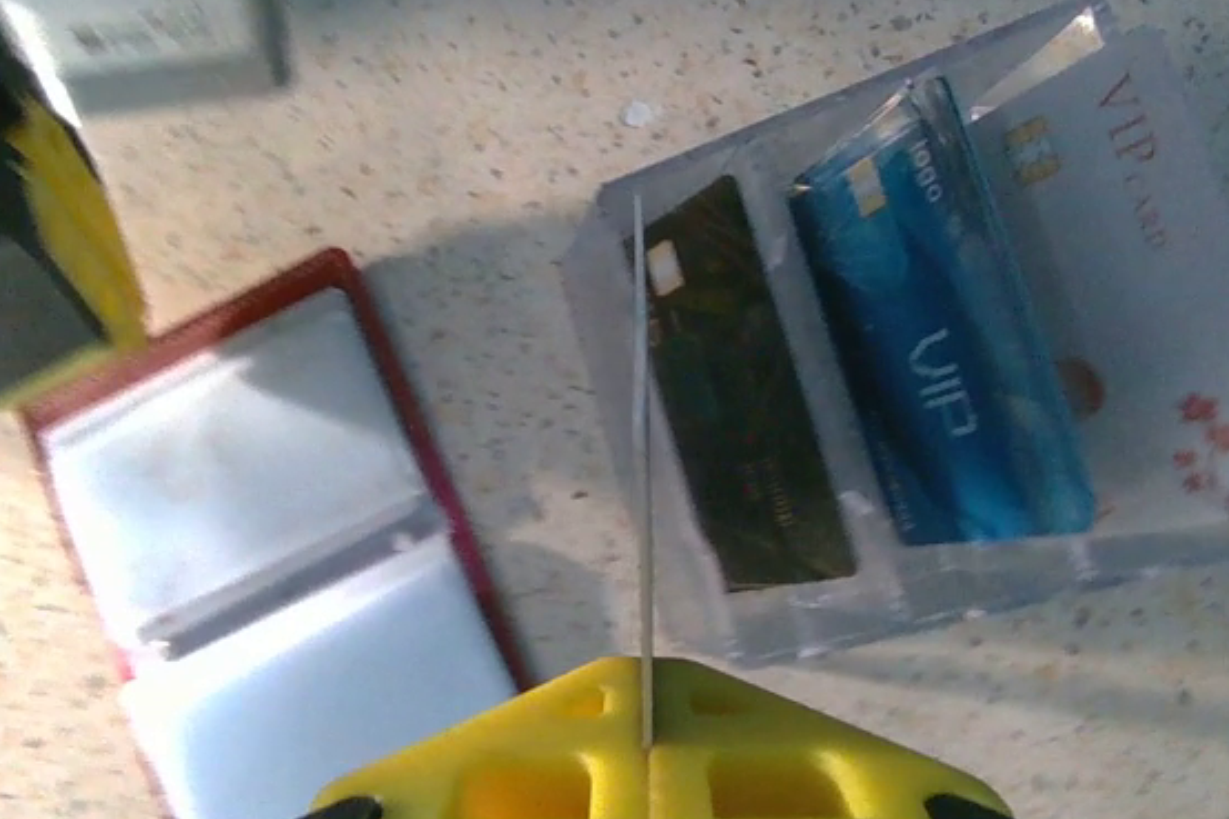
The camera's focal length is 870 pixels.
Suppose a bug flipped the camera feed horizontally. Would the black card at (744, 396) then show up to the right or left of the white card at (1154, 285)?
Answer: right
Would swinging the camera right bring the card holder at (256, 551) closer to the middle of the image?
Answer: no
For a person facing the camera, which one is on their right, the black card at (744, 396) or the blue card at (943, 362)?
Answer: the black card
